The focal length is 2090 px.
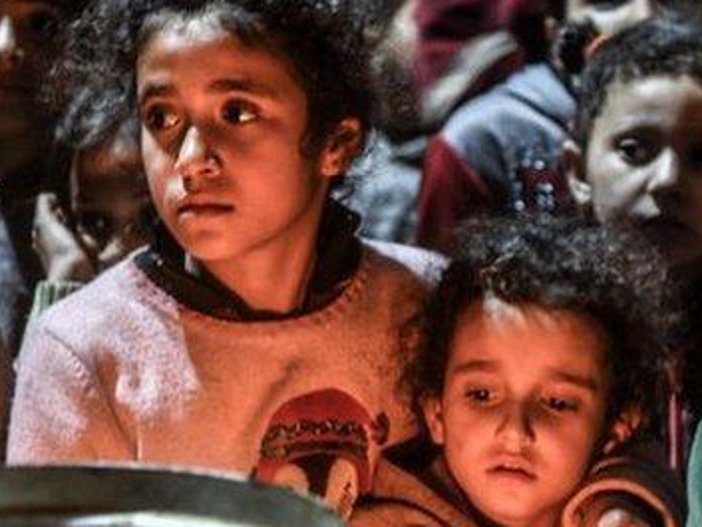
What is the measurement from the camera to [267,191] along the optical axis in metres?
2.69

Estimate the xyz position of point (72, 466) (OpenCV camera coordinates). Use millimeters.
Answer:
(-220, 160, 1653)

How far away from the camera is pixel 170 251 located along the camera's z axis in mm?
2792

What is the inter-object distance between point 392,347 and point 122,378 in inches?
14.1

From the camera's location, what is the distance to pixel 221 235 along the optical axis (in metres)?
2.67

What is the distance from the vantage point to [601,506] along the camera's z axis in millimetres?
2606

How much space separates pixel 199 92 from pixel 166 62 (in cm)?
6

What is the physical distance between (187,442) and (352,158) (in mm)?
471

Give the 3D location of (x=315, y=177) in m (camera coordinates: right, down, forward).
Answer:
(-0.05, -0.11, 2.78)

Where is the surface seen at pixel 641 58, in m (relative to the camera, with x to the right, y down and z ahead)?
(0.44, -0.31, 3.18)

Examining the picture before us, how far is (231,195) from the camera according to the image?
2.66 metres

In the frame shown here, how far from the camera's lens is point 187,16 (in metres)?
2.74

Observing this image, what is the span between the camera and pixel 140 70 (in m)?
2.76

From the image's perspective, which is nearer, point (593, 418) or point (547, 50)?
point (593, 418)

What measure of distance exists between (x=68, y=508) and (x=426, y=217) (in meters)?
1.98

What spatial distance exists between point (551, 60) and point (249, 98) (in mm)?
1185

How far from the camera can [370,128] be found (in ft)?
9.60

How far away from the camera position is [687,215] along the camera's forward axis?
3108 mm

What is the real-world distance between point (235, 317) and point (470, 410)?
33 centimetres
